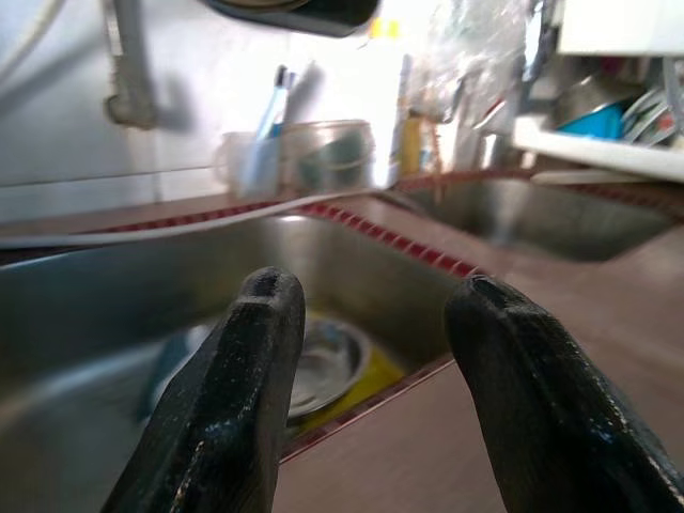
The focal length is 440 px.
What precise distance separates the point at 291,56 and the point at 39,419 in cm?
49.5

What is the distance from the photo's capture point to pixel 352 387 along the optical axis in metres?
0.35

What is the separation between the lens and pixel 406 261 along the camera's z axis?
45.1 centimetres

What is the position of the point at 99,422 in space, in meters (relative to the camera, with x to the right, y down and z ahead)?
(-0.228, 0.157, 0.400)

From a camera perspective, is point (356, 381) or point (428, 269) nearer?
point (356, 381)

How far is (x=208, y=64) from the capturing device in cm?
50.7

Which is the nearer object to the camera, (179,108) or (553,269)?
(553,269)

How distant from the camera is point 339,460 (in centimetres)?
19.6

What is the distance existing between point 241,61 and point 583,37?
589 mm

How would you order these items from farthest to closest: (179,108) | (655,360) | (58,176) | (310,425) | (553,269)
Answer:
(179,108) → (58,176) → (553,269) → (310,425) → (655,360)

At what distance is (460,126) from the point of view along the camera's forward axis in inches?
29.33

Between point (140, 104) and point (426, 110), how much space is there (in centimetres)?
44.6

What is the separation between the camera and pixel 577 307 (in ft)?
1.11

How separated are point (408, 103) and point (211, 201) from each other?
0.37 meters

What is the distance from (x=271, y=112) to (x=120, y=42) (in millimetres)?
164

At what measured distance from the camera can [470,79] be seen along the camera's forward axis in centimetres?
67.6

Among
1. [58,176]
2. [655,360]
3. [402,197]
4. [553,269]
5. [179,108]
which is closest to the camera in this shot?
[655,360]

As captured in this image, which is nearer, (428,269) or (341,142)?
(428,269)

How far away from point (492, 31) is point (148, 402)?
64.7 centimetres

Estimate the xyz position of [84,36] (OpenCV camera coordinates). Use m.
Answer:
(-0.254, -0.211, 0.419)

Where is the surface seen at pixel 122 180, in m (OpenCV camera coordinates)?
(-0.253, -0.084, 0.488)

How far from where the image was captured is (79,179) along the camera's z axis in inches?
18.14

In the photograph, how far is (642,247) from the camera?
0.47 meters
